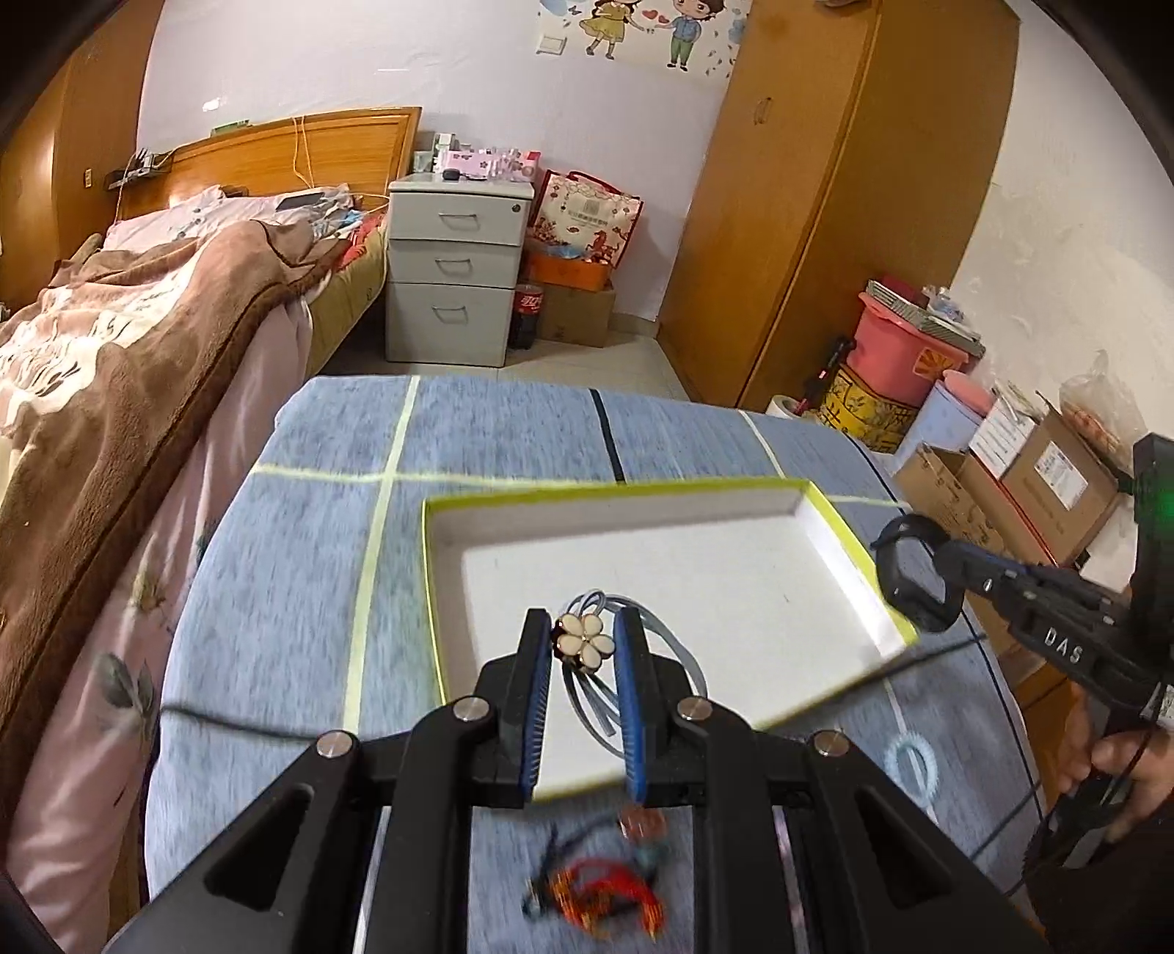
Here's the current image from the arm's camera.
right or left: where does the mottled blue cloth seen at (x=312, y=564) have to go to get to the white tray seen at (x=756, y=571)? -> right
If the mottled blue cloth seen at (x=312, y=564) stays put, which way does the flower charm go to reach it, right or left? -> left
Destination is the flower charm. Moving the white tray seen at (x=756, y=571) there: closer to the camera or farther from the camera? -> closer
quick depth q: does the flower charm need to go farther from the cam or closer to the cam to get to the mottled blue cloth seen at (x=312, y=564)? -> farther
